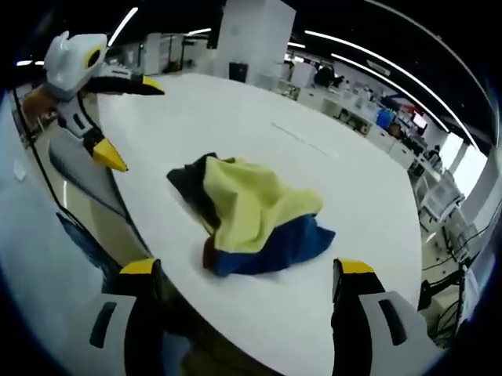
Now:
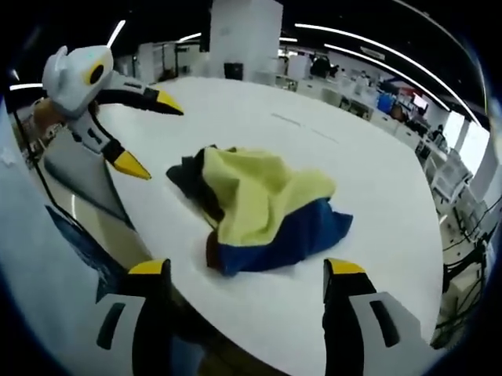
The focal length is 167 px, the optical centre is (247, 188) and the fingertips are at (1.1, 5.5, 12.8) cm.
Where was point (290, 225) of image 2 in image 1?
[278, 237]
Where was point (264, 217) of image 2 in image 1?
[256, 228]
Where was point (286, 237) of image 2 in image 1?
[273, 247]
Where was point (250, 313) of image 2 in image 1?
[238, 311]
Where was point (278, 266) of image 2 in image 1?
[265, 272]
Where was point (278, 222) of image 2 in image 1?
[268, 234]
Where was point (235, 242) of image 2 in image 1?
[229, 249]
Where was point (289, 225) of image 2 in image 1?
[277, 236]
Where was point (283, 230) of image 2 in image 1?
[271, 241]
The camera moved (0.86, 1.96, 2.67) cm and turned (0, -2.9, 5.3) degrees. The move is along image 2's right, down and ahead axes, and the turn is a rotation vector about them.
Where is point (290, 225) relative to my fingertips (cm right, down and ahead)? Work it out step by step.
Same point in image 1: (278, 237)
Lens distortion: small
Without the rotation = (278, 237) rotated by (0, 2.9, -5.3) degrees = (291, 234)
Parallax in y = 234 - 225 = 9 px, too small to triangulate
Depth: about 20.9 cm
Right of the camera: about 5.6 cm
Down from the camera: about 4.9 cm
Offset = (right, down, depth) - fingertips = (5.6, 4.9, 20.9) - (1.1, 5.5, 12.8) = (4.5, -0.6, 8.1) cm
Would closing now pinch that exact spot? no
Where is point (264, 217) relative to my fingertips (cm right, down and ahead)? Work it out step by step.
Same point in image 1: (256, 228)
Lens distortion: too large to triangulate
Depth: about 20.4 cm
Right of the camera = (x - centre x) * depth / focal length = (264 - 247) * 20.4 / 167 = 2.1 cm
Down from the camera = (y - centre y) * depth / focal length = (217 - 188) * 20.4 / 167 = 3.5 cm
Offset = (right, down, depth) - fingertips = (2.1, 3.5, 20.4) - (1.1, 5.5, 12.8) = (1.0, -2.0, 7.6) cm
Would closing now pinch that exact spot? no
